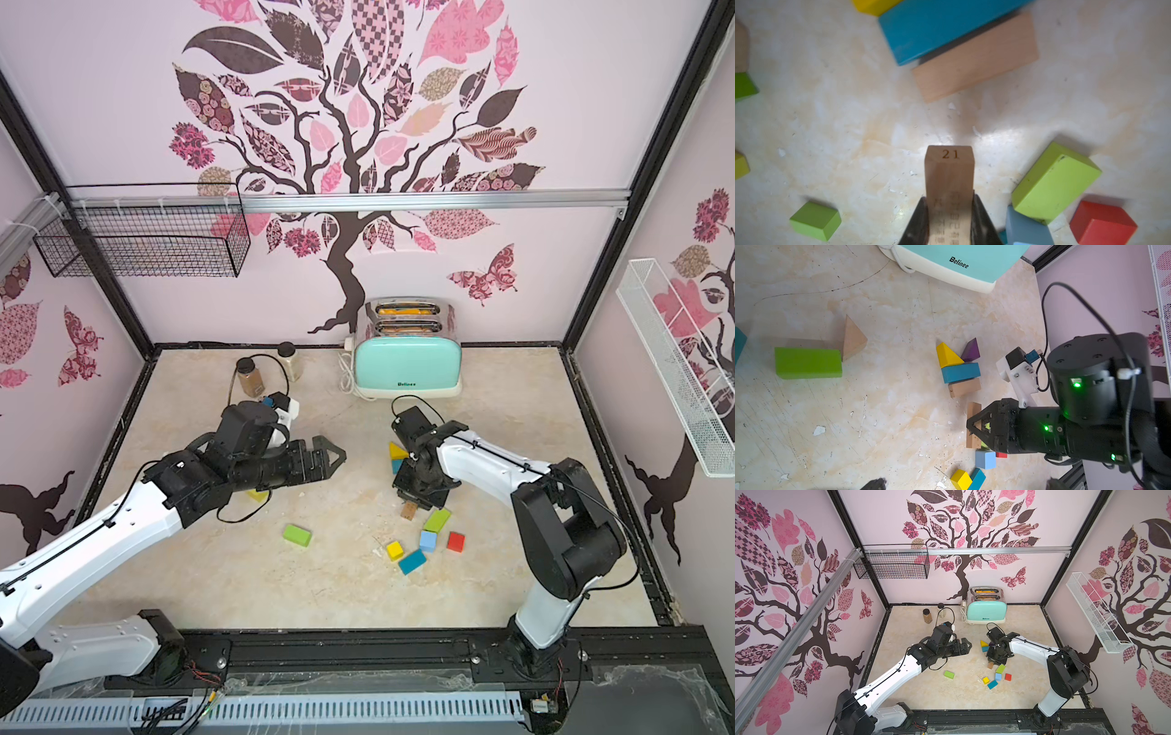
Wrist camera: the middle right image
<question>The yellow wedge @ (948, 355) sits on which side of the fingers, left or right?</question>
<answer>left</answer>
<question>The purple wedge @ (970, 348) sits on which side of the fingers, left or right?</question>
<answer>right</answer>
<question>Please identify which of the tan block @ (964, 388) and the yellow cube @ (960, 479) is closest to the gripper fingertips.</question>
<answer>the yellow cube</answer>
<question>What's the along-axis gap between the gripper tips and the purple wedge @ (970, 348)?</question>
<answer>30.4 cm</answer>
